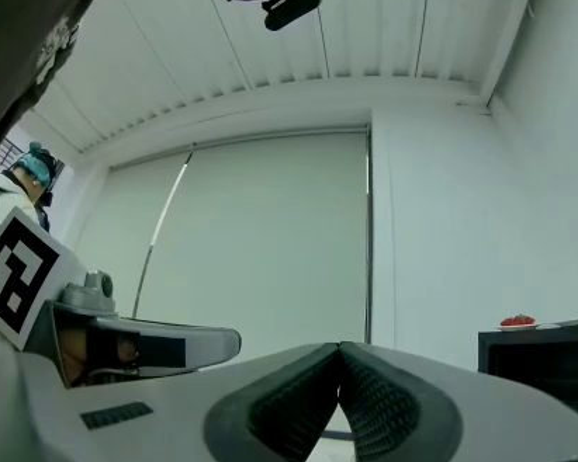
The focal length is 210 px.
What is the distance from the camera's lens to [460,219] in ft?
2.980

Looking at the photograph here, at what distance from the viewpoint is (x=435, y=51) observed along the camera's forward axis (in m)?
1.107

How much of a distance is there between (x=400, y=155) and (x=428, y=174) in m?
0.233

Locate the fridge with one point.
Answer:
(554,368)

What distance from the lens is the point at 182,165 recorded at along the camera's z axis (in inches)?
88.84

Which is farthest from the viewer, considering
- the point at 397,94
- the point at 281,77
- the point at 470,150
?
the point at 281,77

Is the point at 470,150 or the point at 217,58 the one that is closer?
the point at 470,150

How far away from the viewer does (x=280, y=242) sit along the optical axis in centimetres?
146.1

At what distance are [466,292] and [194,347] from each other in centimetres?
111.3

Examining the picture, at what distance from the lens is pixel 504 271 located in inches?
27.89

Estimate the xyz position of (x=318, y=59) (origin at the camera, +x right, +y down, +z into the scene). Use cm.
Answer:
(16.8, -141.8, 149.3)

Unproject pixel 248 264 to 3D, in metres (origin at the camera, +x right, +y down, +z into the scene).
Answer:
(-0.281, 0.227, 1.472)

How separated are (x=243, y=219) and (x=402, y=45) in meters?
1.831

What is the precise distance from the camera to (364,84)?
1.484 meters

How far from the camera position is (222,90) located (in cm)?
190.7

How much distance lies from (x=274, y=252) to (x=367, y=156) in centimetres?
100.0

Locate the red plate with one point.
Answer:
[518, 327]

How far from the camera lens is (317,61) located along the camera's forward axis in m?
1.509

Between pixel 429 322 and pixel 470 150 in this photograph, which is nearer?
pixel 429 322
